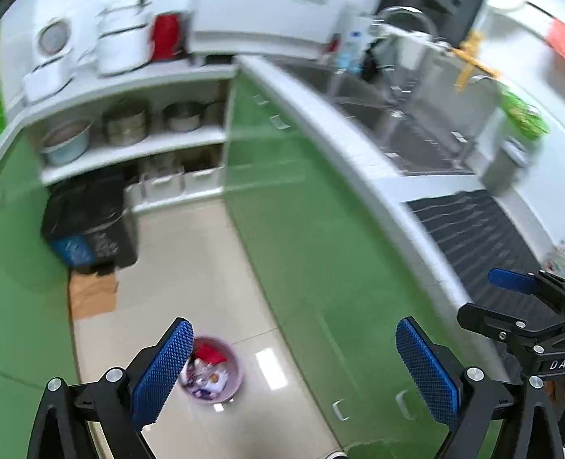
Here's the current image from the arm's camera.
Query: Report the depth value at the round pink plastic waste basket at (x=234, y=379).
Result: Approx. 66.0 cm.
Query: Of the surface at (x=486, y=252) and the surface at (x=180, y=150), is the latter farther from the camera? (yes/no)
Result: Yes.
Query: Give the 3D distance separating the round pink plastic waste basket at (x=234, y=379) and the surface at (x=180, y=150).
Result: Approx. 117.5 cm.
